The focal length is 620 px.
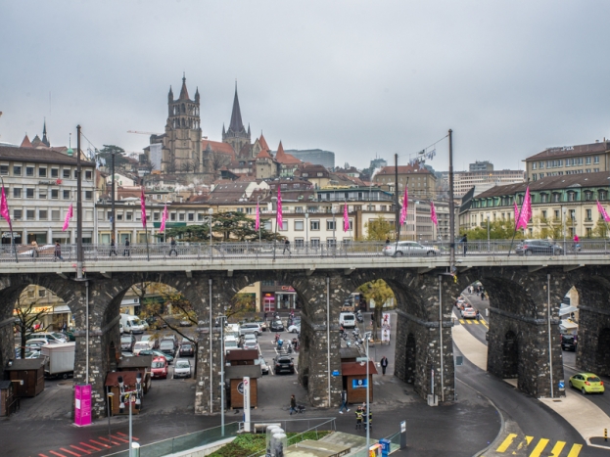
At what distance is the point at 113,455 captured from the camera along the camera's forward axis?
28619 millimetres

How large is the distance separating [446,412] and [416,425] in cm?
344

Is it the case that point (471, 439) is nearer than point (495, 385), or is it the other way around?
point (471, 439)

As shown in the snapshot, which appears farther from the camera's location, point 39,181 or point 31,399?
point 39,181

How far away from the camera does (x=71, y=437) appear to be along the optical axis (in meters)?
33.6

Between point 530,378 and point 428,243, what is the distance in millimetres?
11427

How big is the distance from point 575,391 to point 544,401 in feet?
12.3

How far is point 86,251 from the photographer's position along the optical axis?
3666 centimetres

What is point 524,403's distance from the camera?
40.1 meters

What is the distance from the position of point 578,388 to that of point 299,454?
2324cm

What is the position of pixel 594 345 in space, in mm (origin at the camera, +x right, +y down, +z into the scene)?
(22307, 9047, 47739)

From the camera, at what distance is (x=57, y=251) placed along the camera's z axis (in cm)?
3587

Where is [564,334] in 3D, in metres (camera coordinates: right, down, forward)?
(25.61, 10.44, 61.22)

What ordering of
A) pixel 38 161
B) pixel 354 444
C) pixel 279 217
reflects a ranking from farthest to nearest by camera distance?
pixel 38 161 → pixel 279 217 → pixel 354 444

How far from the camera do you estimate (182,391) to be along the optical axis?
43.5 m

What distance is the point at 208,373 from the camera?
37.3 metres

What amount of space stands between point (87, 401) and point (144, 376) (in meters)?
6.30

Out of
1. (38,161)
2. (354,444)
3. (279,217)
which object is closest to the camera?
(354,444)

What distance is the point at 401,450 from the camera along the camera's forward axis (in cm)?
3170

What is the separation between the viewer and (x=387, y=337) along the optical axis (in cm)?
6368

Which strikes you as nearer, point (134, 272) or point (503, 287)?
point (134, 272)

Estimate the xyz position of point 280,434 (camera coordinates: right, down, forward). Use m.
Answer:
(-1.11, 9.32, 28.07)

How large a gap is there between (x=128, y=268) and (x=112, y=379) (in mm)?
7334
